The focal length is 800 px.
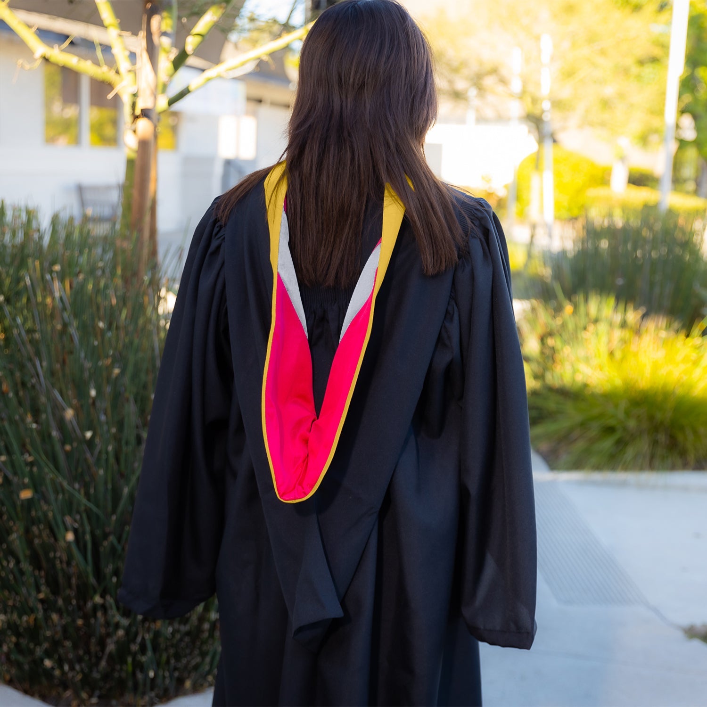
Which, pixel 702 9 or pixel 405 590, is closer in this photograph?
pixel 405 590

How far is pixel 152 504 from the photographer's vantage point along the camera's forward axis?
1.66m

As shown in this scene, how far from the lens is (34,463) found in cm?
215

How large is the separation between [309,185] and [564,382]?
12.6ft

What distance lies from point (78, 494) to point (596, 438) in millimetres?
3316

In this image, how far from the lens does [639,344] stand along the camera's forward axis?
4.85 m

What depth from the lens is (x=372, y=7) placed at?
1.45m

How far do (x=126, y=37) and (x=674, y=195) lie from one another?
18.6m

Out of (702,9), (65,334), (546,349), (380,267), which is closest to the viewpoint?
(380,267)

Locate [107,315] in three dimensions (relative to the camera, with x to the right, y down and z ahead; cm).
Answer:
(-67, -10, 217)

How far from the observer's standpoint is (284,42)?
9.30 ft

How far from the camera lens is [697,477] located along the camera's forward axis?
4.19 meters

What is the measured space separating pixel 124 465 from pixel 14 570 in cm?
39

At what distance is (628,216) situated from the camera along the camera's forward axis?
5.61 m

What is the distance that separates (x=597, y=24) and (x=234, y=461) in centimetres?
1780

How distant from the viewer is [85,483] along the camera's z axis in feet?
6.98

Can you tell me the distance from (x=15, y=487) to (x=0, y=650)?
54cm

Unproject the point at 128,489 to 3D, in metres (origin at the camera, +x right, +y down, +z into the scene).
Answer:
(-0.58, 0.35, 2.07)

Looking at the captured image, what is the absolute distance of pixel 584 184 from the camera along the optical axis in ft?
82.1

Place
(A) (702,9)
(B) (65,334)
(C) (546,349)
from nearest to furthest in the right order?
1. (B) (65,334)
2. (C) (546,349)
3. (A) (702,9)

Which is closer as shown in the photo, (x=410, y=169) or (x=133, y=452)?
(x=410, y=169)

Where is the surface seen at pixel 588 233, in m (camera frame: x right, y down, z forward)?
(1.64, -0.84, 5.54)
